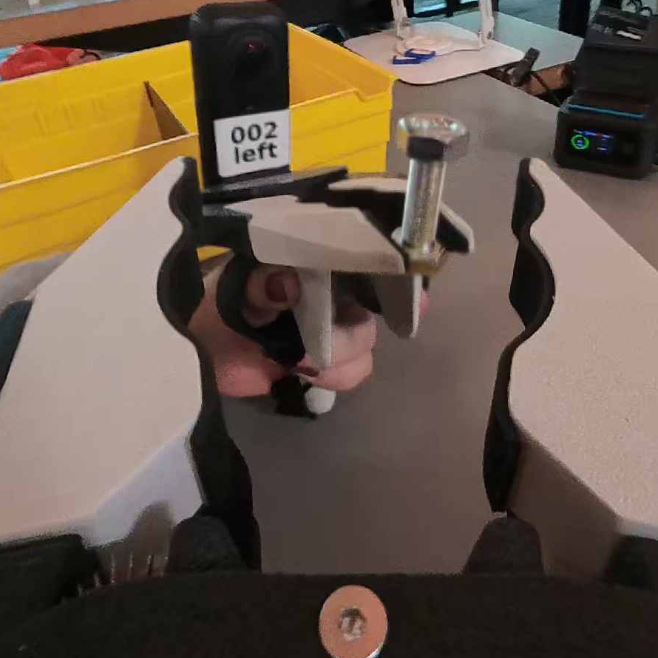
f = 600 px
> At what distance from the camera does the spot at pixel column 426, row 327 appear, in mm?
360 millimetres
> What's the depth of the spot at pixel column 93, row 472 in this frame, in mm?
73 millimetres
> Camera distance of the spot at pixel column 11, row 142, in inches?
19.6 inches
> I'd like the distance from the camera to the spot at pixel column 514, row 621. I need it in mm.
55 millimetres
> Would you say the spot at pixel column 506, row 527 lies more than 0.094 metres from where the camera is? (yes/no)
no
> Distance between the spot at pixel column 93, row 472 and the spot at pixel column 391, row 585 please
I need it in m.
0.036 metres
